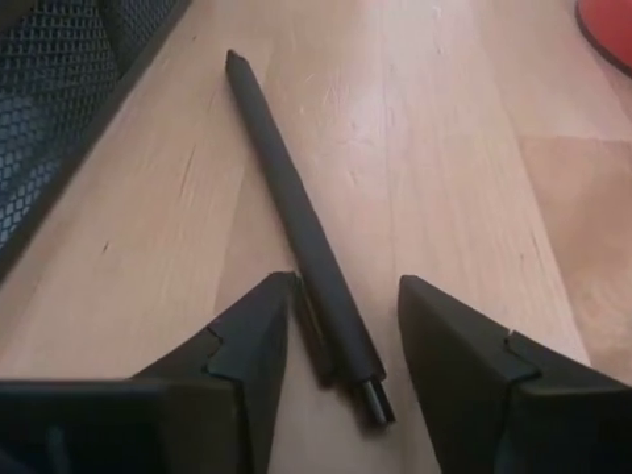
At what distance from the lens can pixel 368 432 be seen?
3.45 inches

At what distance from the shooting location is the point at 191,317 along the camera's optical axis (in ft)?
0.318

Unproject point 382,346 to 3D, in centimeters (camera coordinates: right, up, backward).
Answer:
(1.5, -2.5, -9.9)

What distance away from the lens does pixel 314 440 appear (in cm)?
8.5

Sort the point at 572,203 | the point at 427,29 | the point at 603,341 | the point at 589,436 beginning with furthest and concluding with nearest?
the point at 427,29 > the point at 572,203 > the point at 603,341 > the point at 589,436

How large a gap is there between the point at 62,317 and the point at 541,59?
182 millimetres

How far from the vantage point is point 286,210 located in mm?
111

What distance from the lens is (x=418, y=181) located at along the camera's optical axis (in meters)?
0.123

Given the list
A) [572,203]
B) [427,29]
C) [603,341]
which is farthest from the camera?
[427,29]

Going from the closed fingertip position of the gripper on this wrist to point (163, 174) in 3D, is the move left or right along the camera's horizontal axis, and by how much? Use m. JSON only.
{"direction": "left", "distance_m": 0.051}

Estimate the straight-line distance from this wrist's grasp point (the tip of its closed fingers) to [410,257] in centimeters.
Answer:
2.1

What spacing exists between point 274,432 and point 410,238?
58 millimetres

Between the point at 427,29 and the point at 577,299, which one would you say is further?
the point at 427,29

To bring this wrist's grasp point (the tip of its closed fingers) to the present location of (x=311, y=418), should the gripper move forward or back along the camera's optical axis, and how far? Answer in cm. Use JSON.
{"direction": "back", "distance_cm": 2.1}

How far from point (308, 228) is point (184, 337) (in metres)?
0.039

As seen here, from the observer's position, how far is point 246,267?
106mm

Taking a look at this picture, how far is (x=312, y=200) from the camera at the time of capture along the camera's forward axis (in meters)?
0.119

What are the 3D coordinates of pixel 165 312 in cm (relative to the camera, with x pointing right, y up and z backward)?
(-3.5, -1.7, -9.7)

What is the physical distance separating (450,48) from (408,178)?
0.073m

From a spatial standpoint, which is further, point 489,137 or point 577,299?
point 489,137

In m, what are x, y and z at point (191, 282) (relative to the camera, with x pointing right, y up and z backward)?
(-0.030, -0.011, -0.102)

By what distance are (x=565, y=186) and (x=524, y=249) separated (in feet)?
0.100

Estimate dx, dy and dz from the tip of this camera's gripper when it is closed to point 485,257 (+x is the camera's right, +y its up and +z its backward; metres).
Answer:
(0.036, 0.013, 0.000)

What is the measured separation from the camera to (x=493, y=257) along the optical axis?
0.361ft

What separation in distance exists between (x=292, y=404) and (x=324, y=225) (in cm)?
4.6

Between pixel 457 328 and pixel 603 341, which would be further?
pixel 603 341

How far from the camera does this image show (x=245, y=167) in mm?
124
